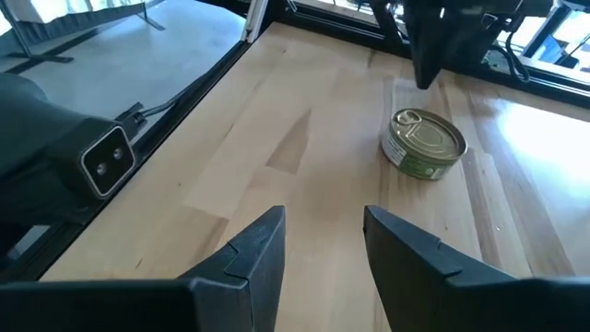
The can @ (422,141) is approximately 3.2 in in width.
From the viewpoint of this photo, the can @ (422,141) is 12.1 in away.
